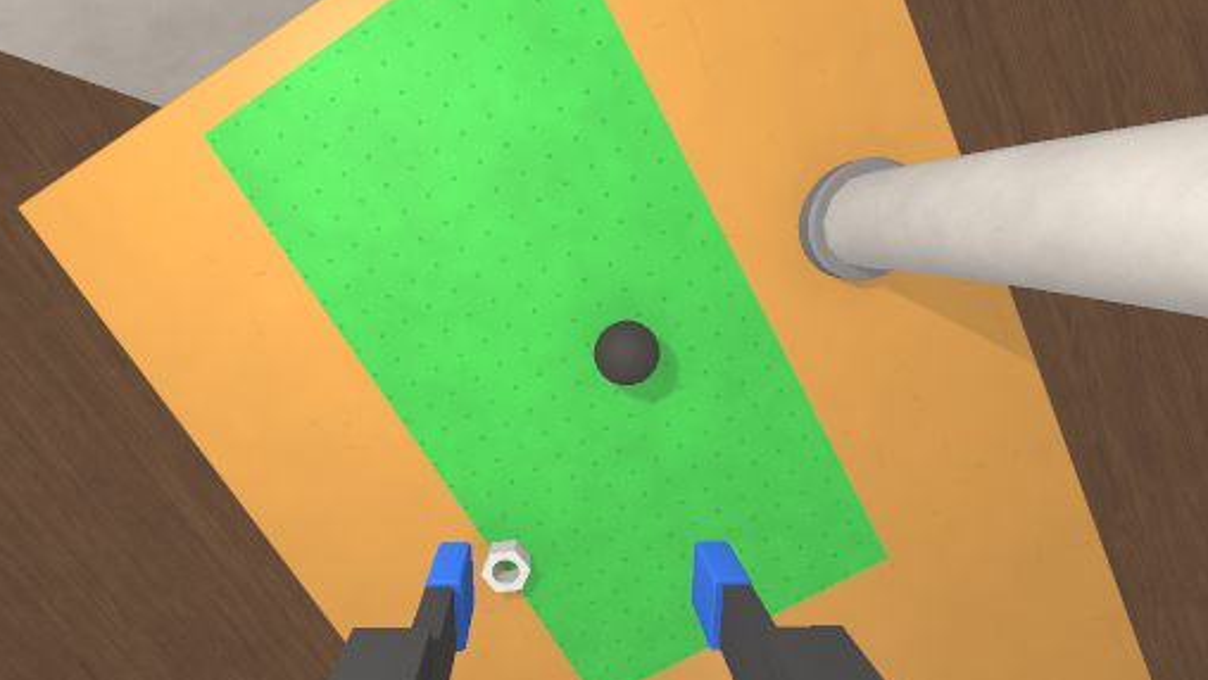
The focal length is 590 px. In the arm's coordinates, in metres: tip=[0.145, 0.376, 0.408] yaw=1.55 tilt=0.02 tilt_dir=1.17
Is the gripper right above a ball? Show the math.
Ball: at (626, 353)
Spot straight below the gripper: (552, 359)
Offset right in the picture ≈ 0.054 m
Offset up in the picture ≈ 0.014 m
Picture right, in the arm's axes = (cos(yaw), sin(yaw)) = (cos(1.55), sin(1.55)) = (0.021, 1.000)
Picture up, in the arm's axes = (-sin(yaw), cos(yaw)) = (-1.000, 0.021)
Move = offset right × picture right + offset up × picture up = 0.054 × (0.021, 1.000) + 0.014 × (-1.000, 0.021) = (-0.013, 0.054) m
Goal = tip + move = (0.145, 0.376) + (-0.013, 0.054) = (0.132, 0.430) m
Length of the move = √((-0.013)² + 0.054²) = 0.056 m
Lined up (within 0.02 m)? 0.056 ≥ 0.02, so no
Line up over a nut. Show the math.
Nut: at (505, 576)
Spot straight below the gripper: (552, 359)
Offset right in the picture ≈ -0.046 m
Offset up in the picture ≈ -0.199 m
Picture right, in the arm's axes = (cos(yaw), sin(yaw)) = (cos(1.55), sin(1.55)) = (0.021, 1.000)
Picture up, in the arm's axes = (-sin(yaw), cos(yaw)) = (-1.000, 0.021)
Move = offset right × picture right + offset up × picture up = -0.046 × (0.021, 1.000) + (-0.199) × (-1.000, 0.021) = (0.198, -0.050) m
Goal = tip + move = (0.145, 0.376) + (0.198, -0.050) = (0.343, 0.326) m
Length of the move = √(0.198² + (-0.050)²) = 0.204 m
Already lined up (within 0.02 m)? 0.204 ≥ 0.02, so no
